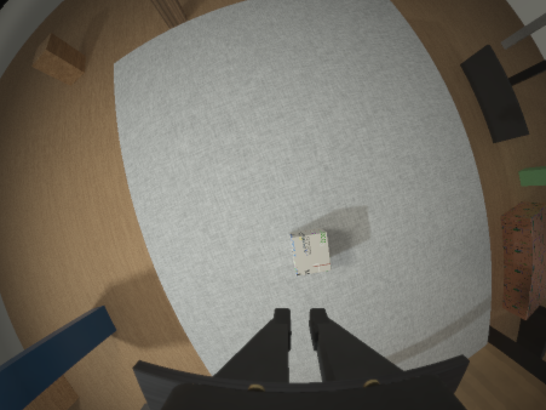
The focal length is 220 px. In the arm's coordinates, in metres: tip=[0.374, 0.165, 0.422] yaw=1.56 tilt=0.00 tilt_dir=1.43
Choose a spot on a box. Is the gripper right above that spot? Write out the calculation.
Box: at (310, 251)
Spot straight below the gripper: (288, 234)
Offset right in the image ~ 0.041 m
Offset up in the image ~ -0.022 m
Image right, in the arm's axes = (cos(yaw), sin(yaw)) = (cos(1.56), sin(1.56)) = (0.011, 1.000)
Image up, in the arm's axes = (-sin(yaw), cos(yaw)) = (-1.000, 0.011)
Move = offset right * image right + offset up * image up = 0.041 * (0.011, 1.000) + (-0.022) * (-1.000, 0.011) = (0.022, 0.041) m
Goal = tip + move = (0.374, 0.165) + (0.022, 0.041) = (0.396, 0.206) m
Distance to move = sqrt(0.022**2 + 0.041**2) = 0.047 m
Lined up (within 0.02 m)? 0.047 >= 0.02, so no
